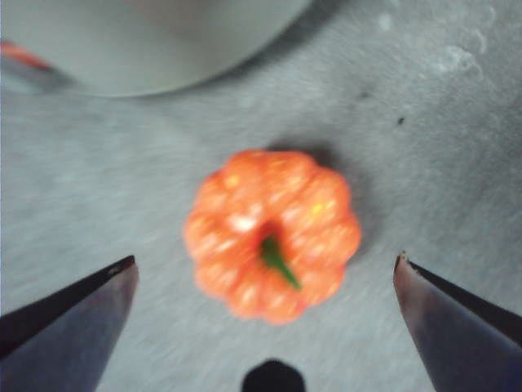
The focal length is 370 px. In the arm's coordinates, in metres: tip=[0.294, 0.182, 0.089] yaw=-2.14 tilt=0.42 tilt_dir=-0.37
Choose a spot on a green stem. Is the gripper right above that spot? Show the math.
Green stem: pixel (271, 253)
Spot straight below the gripper: (272, 255)
Offset right in the image ≈ -0.001 m
Offset up in the image ≈ 0.000 m
Image right, in the arm's axes = (cos(yaw), sin(yaw)) = (cos(-2.14), sin(-2.14)) = (-0.539, -0.842)
Image up, in the arm's axes = (-sin(yaw), cos(yaw)) = (0.842, -0.539)
Move = offset right · image right + offset up · image up = -0.001 · (-0.539, -0.842) + 0.000 · (0.842, -0.539) = (0.001, 0.001) m
Target = tip + move = (0.294, 0.182) + (0.001, 0.001) = (0.295, 0.183) m
Distance to move = √(0.001² + 0.001²) = 0.001 m
Lined up (within 0.02 m)? 0.001 < 0.02, so yes
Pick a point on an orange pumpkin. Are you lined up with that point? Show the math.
Orange pumpkin: pixel (272, 230)
Spot straight below the gripper: (272, 255)
Offset right in the image ≈ -0.001 m
Offset up in the image ≈ 0.010 m
Image right, in the arm's axes = (cos(yaw), sin(yaw)) = (cos(-2.14), sin(-2.14)) = (-0.539, -0.842)
Image up, in the arm's axes = (-sin(yaw), cos(yaw)) = (0.842, -0.539)
Move = offset right · image right + offset up · image up = -0.001 · (-0.539, -0.842) + 0.010 · (0.842, -0.539) = (0.009, -0.005) m
Target = tip + move = (0.294, 0.182) + (0.009, -0.005) = (0.303, 0.177) m
Distance to move = √(0.009² + (-0.005)²) = 0.010 m
Lined up (within 0.02 m)? 0.010 < 0.02, so yes
